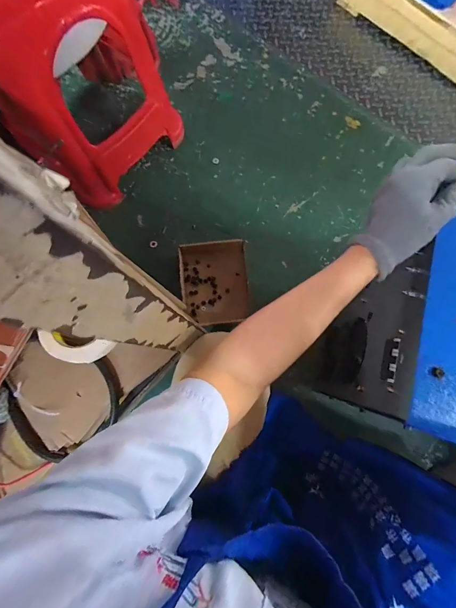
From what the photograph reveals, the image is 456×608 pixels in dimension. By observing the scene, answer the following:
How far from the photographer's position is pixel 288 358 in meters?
0.35

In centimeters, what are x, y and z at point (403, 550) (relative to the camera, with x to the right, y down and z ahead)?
(21.8, 30.5, 39.4)

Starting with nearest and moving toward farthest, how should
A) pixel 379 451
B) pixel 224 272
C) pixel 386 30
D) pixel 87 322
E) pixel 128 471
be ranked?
pixel 87 322 → pixel 128 471 → pixel 379 451 → pixel 224 272 → pixel 386 30

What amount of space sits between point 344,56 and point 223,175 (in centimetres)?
57.9

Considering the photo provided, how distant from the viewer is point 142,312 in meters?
0.20

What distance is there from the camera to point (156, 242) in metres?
0.87

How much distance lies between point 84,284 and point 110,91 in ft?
3.54

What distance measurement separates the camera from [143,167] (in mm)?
899

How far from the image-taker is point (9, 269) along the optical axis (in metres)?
0.09

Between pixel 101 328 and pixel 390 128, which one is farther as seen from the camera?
pixel 390 128

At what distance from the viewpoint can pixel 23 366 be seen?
440 millimetres

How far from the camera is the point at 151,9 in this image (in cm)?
99.8

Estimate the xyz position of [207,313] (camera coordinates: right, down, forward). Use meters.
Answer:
(-0.054, 0.023, 0.835)

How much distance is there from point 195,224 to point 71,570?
815 mm

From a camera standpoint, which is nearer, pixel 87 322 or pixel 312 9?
pixel 87 322

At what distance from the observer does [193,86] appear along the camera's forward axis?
0.96 m

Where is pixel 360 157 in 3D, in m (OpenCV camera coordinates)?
(0.389, -0.432, 0.885)

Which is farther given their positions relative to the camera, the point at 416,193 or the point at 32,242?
the point at 416,193

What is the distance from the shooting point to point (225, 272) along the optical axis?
858 millimetres

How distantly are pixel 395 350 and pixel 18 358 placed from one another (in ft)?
1.61

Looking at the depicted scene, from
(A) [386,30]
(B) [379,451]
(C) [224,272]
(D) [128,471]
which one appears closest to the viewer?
(D) [128,471]

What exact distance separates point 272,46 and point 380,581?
131.6 cm

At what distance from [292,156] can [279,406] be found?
70.0 centimetres
